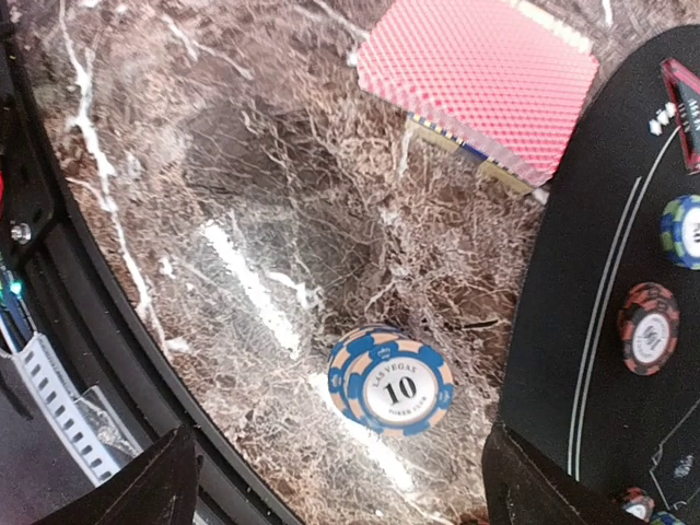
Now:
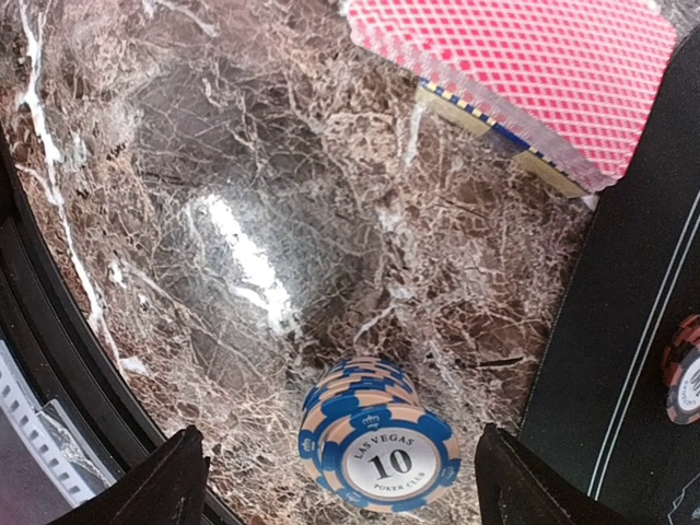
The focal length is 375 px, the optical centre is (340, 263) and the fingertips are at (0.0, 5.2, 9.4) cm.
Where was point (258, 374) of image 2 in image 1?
[288, 343]
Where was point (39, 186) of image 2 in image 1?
[93, 196]
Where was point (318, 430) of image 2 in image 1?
[344, 366]
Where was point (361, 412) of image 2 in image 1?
[376, 347]
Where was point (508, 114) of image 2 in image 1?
[469, 134]
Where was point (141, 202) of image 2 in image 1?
[191, 208]
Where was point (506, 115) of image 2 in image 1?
[468, 135]
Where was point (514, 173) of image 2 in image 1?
[480, 178]
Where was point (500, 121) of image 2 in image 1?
[465, 140]
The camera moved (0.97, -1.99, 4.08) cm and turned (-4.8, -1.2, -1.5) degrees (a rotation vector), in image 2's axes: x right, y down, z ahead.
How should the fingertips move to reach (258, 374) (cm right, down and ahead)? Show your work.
Same point in image 1: (288, 343)
Lens distortion: small
With the camera's turn undone = (288, 343) rotated by (4.8, 1.2, 1.5) degrees = (295, 309)
Parallax in y = 309 − 374 = -65 px
Pixels from centre = 309 − 263 = 46 px
Depth = (focal length × move down − pixels from centre × move ahead) / parallax = (375 × (-1.99) − 46 × 4.08) / (-65) = (-746.25 − 187.68) / (-65) = -933.93 / (-65) = 14.4 cm
Right of the camera ≈ -3.3 cm
Down from the camera ≈ 4.5 cm
Offset = (right, down, depth) − fingertips = (-3.3, 4.5, 14.4) − (0.0, 5.2, 9.4) = (-3.3, -0.7, 5.0) cm
Would closing now pinch that exact spot? no
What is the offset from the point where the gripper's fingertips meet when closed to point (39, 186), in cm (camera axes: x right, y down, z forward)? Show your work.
Same point in image 1: (93, 196)
Lens distortion: too large to triangulate
Estimated depth ≈ 14.1 cm
Right of the camera ≈ -14.8 cm
Down from the camera ≈ -3.8 cm
Offset = (right, down, depth) − fingertips = (-14.8, -3.8, 14.1) − (0.0, 5.2, 9.4) = (-14.8, -9.0, 4.7) cm
Would closing now pinch that exact spot? no
